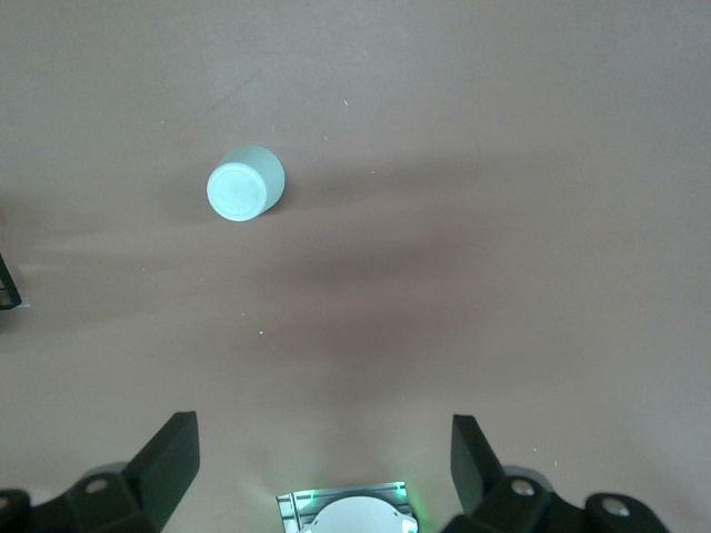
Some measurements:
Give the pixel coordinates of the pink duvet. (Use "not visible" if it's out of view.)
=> not visible
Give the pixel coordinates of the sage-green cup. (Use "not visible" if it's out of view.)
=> x=246, y=184
